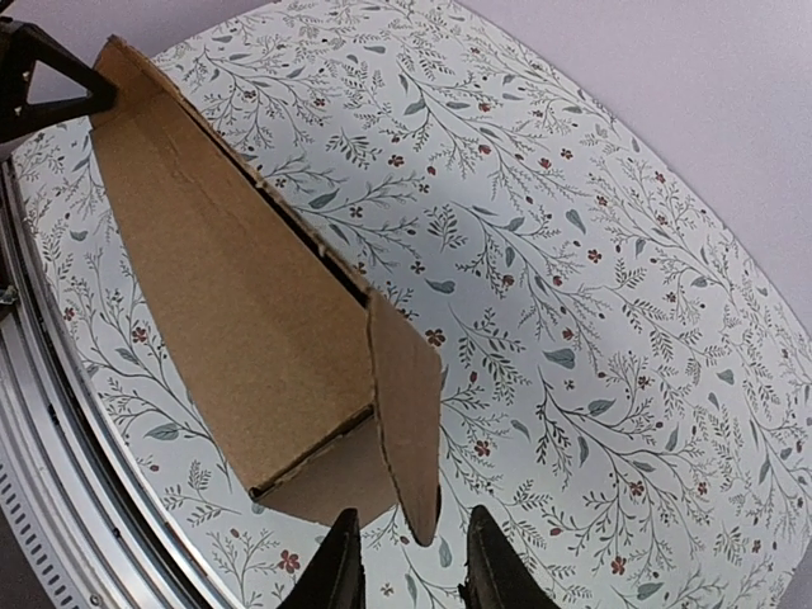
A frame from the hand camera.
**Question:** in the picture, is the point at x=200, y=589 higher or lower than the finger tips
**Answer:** lower

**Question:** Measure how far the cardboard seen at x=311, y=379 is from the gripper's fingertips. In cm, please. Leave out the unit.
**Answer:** 5.8

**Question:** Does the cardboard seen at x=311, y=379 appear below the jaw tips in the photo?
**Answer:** no

